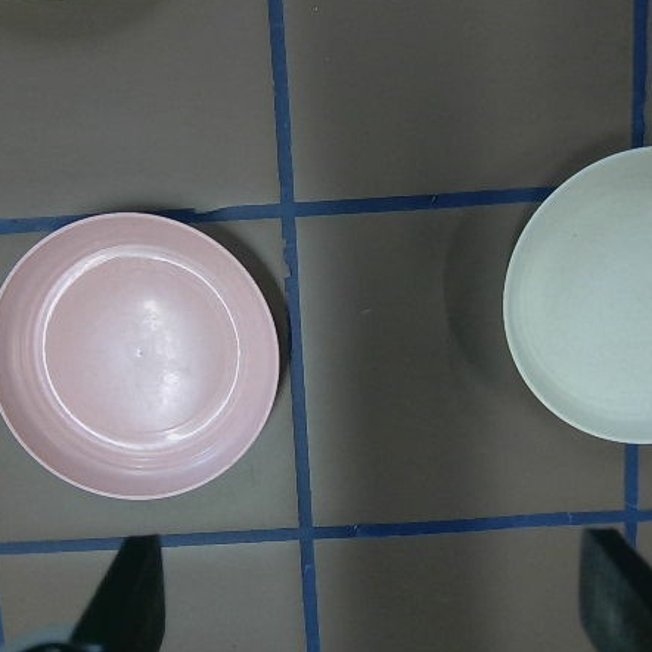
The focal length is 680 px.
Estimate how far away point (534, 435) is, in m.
0.50
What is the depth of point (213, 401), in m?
0.50
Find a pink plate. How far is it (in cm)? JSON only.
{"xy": [134, 362], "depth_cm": 49.2}
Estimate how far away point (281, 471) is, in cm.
50.6
